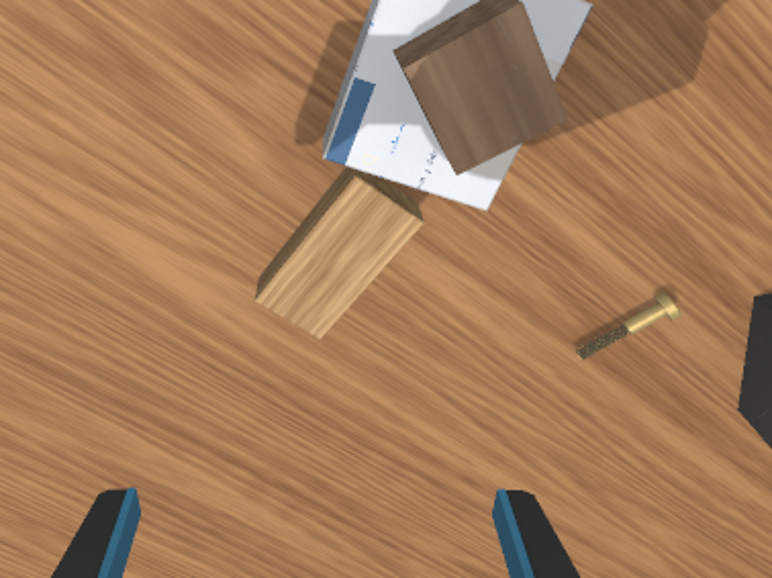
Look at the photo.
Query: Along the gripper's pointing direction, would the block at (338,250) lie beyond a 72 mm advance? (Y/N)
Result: Y
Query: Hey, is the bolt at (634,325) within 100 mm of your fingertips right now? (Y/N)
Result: N
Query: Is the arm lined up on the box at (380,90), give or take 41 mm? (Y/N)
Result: N
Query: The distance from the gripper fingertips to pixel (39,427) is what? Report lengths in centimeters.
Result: 21.8
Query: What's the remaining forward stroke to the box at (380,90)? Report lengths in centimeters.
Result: 10.9
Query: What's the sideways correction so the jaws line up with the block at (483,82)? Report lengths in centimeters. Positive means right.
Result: 4.4
